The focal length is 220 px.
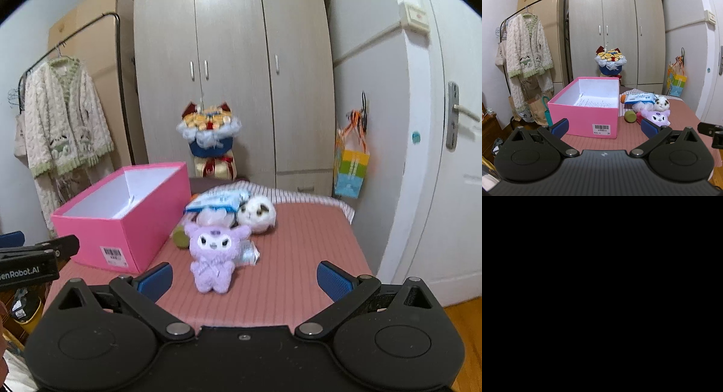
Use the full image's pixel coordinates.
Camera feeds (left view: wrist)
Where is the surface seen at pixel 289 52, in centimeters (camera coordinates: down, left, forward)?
(-81.6, -23.2, 91.2)

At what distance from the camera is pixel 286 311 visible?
267 mm

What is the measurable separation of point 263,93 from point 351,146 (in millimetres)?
540

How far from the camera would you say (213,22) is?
824mm

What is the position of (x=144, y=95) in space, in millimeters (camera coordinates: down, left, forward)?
(-625, 528, 990)

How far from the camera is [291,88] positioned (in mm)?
1006

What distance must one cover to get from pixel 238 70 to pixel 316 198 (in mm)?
807

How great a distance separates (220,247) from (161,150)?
1003 mm

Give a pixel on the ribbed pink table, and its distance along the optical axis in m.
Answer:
[295, 271], 0.333 m

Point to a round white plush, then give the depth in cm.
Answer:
(256, 215), 39.3 cm

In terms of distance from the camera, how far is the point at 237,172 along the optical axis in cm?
121.1

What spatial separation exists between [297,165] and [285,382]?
1.236 m

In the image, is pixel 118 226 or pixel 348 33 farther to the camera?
pixel 348 33

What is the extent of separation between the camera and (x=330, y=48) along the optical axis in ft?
2.925

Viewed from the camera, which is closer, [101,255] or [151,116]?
[101,255]

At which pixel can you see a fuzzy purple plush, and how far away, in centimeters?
(214, 256), 30.6 centimeters

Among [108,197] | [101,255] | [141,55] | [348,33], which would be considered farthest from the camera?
[141,55]

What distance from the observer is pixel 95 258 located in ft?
1.097

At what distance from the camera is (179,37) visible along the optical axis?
0.853m

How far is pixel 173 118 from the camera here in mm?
1064
